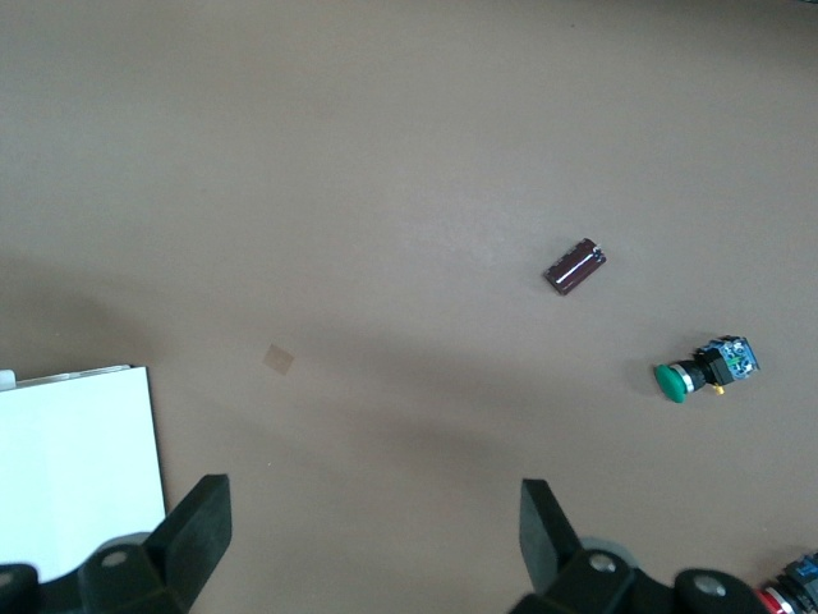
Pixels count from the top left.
How long is the dark maroon component in actual size? Give it in centimetres. 5.2 cm.
Check whether the dark maroon component measures more than 5.1 cm from side to side. Return a boolean. False
